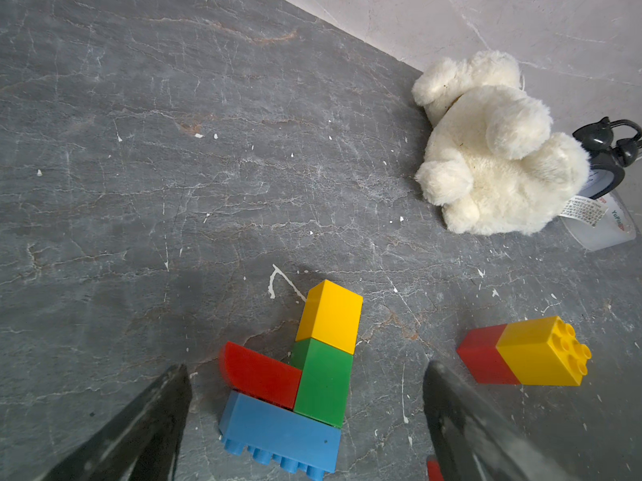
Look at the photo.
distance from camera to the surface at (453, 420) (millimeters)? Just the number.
82

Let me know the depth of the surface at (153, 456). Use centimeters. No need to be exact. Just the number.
8

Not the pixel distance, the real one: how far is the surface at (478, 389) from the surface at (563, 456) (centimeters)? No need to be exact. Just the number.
10

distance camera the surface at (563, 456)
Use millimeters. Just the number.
267

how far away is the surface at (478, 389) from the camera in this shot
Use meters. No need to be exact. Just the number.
0.25

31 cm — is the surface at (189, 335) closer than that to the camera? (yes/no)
Yes

